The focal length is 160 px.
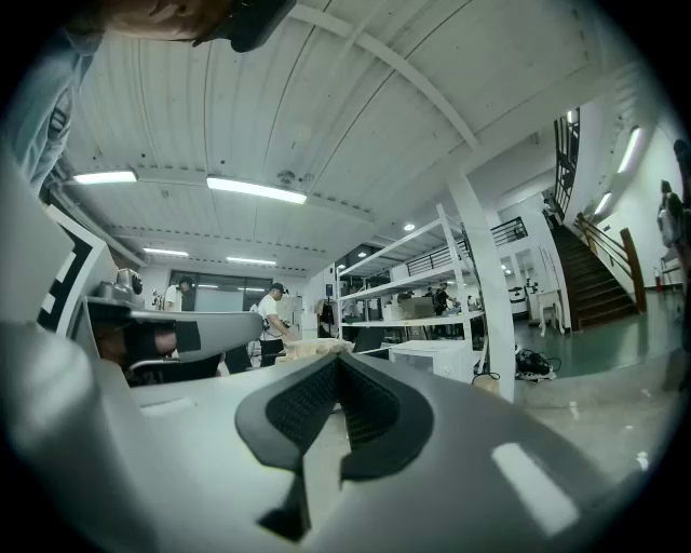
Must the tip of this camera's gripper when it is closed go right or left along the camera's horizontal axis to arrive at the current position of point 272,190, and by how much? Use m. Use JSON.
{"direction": "left", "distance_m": 0.794}

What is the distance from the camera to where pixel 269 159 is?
1583 mm

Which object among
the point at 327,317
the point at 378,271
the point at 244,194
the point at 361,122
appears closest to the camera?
the point at 361,122

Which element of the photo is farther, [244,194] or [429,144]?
[244,194]

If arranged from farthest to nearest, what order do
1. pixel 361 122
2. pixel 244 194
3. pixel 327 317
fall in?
pixel 327 317
pixel 244 194
pixel 361 122

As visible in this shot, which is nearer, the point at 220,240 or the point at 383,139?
the point at 383,139

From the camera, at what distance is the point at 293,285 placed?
5223 millimetres

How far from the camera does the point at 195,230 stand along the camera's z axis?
2651 millimetres

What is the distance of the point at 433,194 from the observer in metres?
1.886

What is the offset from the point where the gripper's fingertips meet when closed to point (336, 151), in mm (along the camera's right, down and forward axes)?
(-77, -1459, 1500)

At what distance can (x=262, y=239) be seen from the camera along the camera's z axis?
3.373 metres

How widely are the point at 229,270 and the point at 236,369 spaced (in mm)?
4348

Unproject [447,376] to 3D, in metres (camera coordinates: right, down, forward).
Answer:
(0.463, 0.453, 0.588)

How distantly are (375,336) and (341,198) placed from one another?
2032 mm

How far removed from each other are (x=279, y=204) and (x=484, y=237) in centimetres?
274.3

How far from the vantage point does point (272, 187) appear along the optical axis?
1.612 meters

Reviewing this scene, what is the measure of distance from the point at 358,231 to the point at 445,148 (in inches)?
82.07

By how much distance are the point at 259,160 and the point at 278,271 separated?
387.6 cm

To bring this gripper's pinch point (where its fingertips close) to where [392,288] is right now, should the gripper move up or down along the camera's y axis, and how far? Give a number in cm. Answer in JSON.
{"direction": "down", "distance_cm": 11.8}

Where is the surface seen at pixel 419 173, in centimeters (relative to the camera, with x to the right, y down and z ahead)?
(104.4, -140.0, 192.3)

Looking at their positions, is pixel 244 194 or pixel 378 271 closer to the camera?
pixel 244 194

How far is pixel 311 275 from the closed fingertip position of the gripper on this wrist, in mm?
5315

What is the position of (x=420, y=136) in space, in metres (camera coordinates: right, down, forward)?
(0.853, -1.536, 1.393)

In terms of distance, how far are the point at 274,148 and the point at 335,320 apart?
4.813 meters

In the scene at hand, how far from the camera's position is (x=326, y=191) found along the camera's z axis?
2.237 m

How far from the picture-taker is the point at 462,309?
1.056 meters

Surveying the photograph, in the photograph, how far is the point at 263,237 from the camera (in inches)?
129.93
